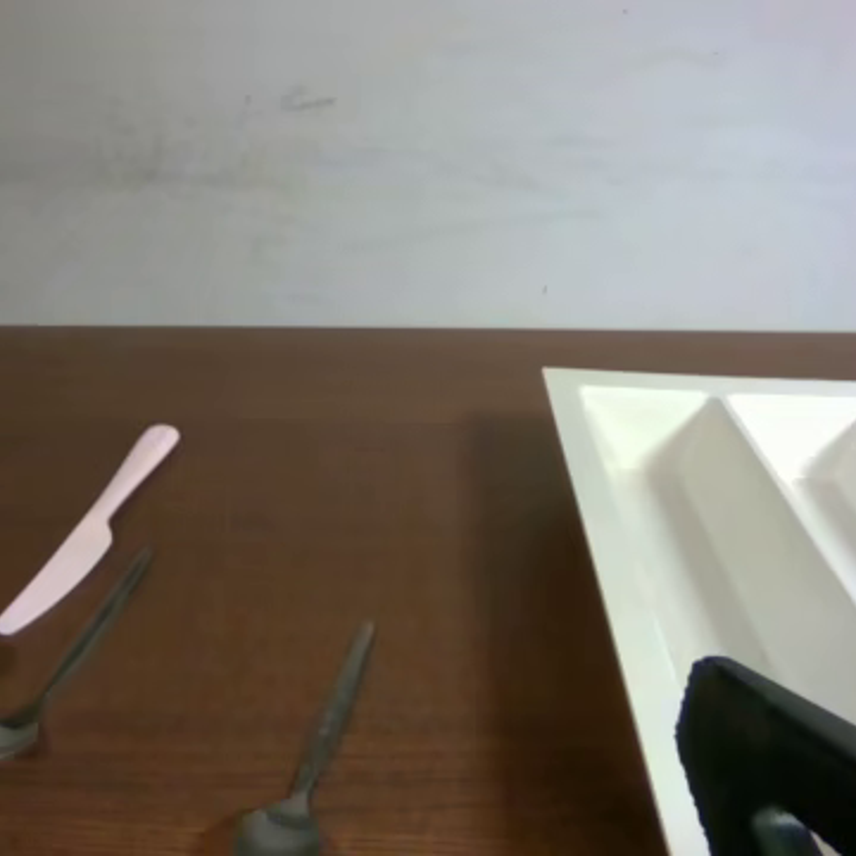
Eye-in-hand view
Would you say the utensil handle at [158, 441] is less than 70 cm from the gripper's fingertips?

yes

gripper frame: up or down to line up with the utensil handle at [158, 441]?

down

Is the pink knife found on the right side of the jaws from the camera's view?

no

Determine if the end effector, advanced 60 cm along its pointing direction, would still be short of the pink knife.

no

